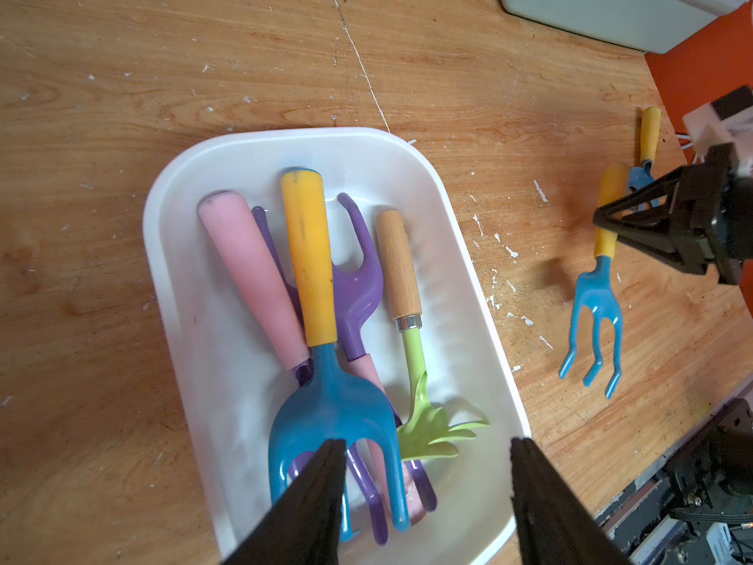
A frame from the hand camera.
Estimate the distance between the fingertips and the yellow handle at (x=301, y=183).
6.3 inches
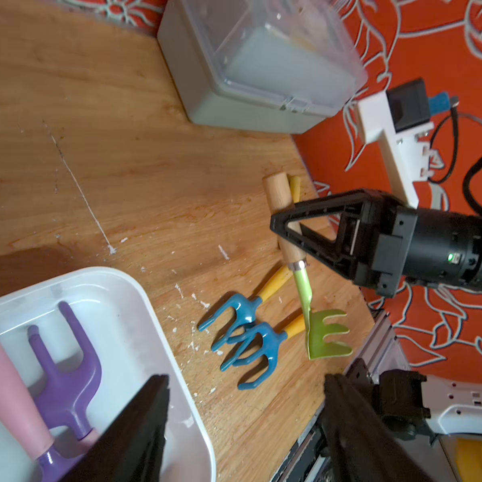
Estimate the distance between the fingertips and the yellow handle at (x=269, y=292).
14.9 inches
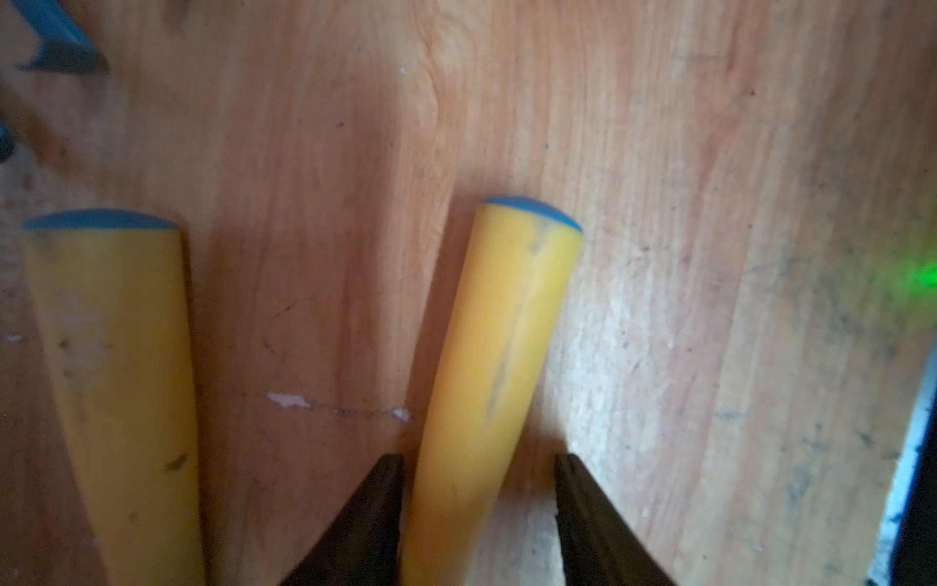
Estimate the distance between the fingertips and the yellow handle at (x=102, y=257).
3.9 inches
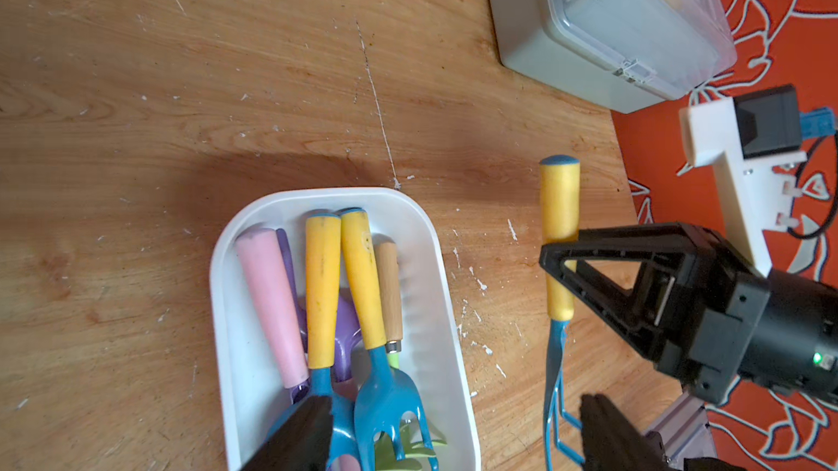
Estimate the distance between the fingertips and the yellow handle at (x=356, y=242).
8.2 inches
